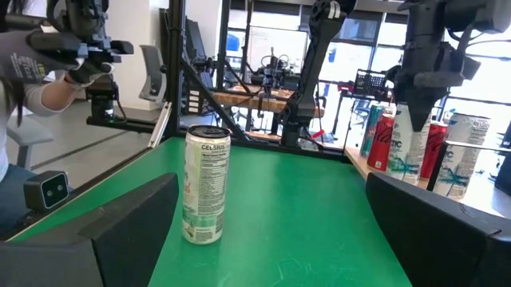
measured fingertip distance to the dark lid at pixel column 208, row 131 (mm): 237
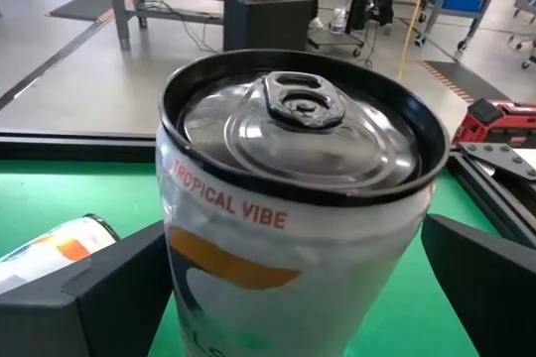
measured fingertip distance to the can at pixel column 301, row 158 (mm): 48
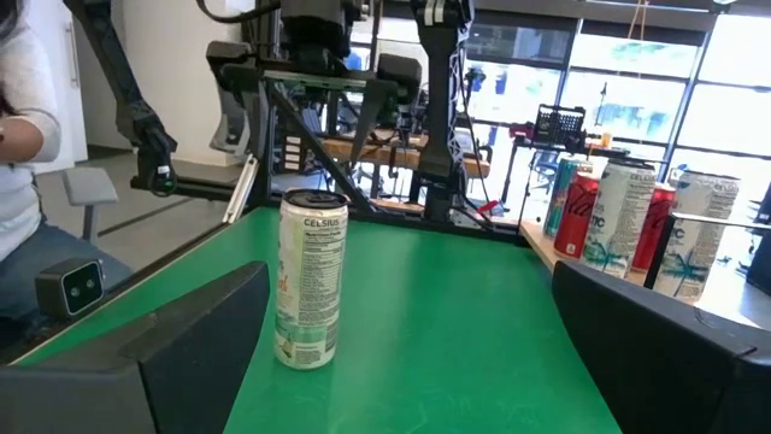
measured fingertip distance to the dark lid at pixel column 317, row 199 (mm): 238
